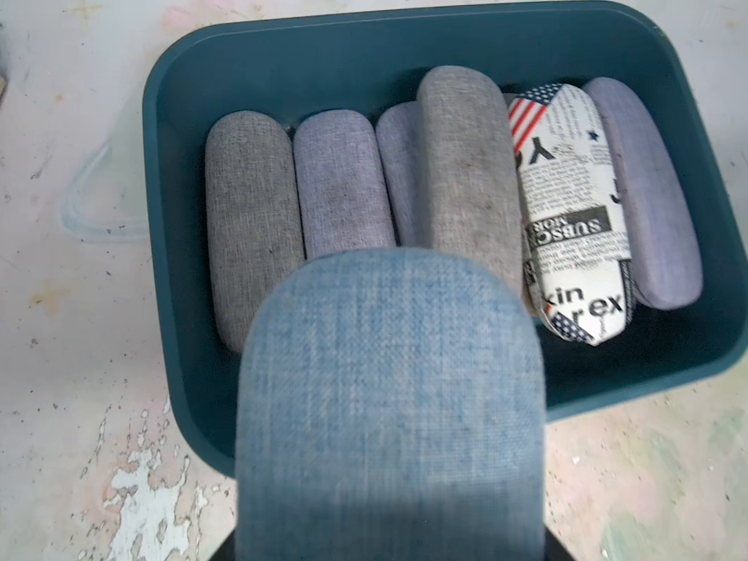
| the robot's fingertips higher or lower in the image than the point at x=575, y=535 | higher |
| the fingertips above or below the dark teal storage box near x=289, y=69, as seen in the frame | below |
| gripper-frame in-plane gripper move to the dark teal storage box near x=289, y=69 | 6.8 cm to the left, then 10.7 cm up |
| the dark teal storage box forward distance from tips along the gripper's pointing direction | 21.7 cm |
